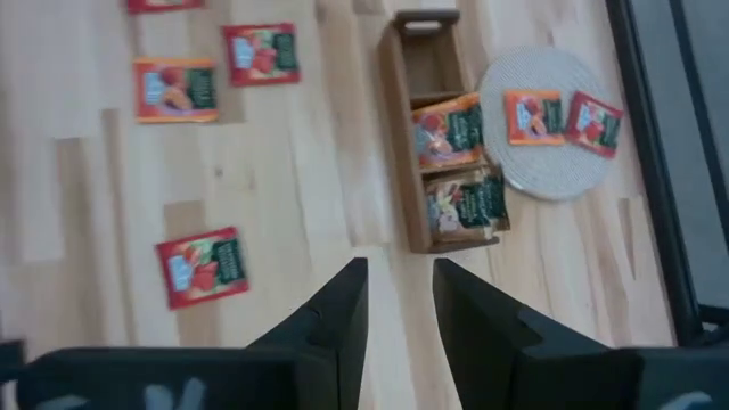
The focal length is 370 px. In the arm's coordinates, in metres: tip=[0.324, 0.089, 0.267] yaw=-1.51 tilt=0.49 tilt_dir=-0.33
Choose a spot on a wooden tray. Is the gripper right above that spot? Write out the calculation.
Wooden tray: pixel (424, 73)
Spot straight below the gripper: (321, 250)
Offset right in the picture: about 0.114 m
Offset up in the picture: about 0.202 m
Picture right, in the arm's axes = (cos(yaw), sin(yaw)) = (cos(-1.51), sin(-1.51)) = (0.061, -0.998)
Picture up, in the arm's axes = (-sin(yaw), cos(yaw)) = (0.998, 0.061)
Move = offset right * picture right + offset up * picture up = 0.114 * (0.061, -0.998) + 0.202 * (0.998, 0.061) = (0.209, -0.101) m
Target = tip + move = (0.324, 0.089) + (0.209, -0.101) = (0.533, -0.012) m
Length of the move = sqrt(0.209^2 + (-0.101)^2) = 0.232 m
Lined up (within 0.02 m)? 0.232 >= 0.02, so no
